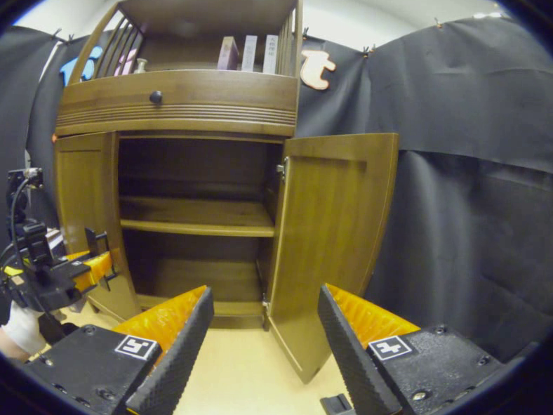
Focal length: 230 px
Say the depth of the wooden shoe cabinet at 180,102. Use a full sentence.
In this image, the depth of the wooden shoe cabinet at 180,102 is roughly 0.369 m.

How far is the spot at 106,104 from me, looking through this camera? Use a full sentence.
The spot at 106,104 sits 0.327 m from the camera.

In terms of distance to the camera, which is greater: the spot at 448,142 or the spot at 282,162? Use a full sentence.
Between the spot at 448,142 and the spot at 282,162, the greater distance from the camera belongs to the spot at 448,142.

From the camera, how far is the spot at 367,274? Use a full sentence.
The spot at 367,274 is at a depth of 0.209 m.

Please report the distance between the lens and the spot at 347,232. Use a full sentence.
The range from the camera to the spot at 347,232 is 0.253 m.

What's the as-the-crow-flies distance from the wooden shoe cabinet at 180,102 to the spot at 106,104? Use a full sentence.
In the real scene, the wooden shoe cabinet at 180,102 and the spot at 106,104 are separated by 0.181 m, point to point.

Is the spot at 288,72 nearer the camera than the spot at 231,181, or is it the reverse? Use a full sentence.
Looking at the spot at 288,72 and the spot at 231,181, what sits nearer the lens is the spot at 288,72.

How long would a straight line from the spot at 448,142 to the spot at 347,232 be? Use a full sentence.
The real-world distance between the spot at 448,142 and the spot at 347,232 is approximately 0.709 m.

